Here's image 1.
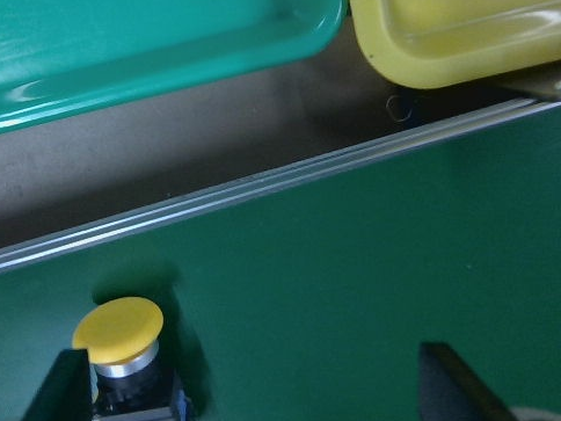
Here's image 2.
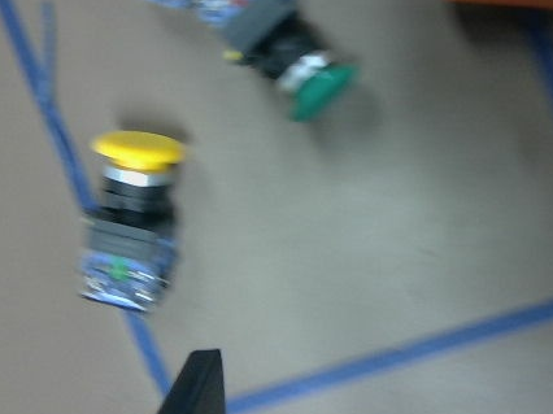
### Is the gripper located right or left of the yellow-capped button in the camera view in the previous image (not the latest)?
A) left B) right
B

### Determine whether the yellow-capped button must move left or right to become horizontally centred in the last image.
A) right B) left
A

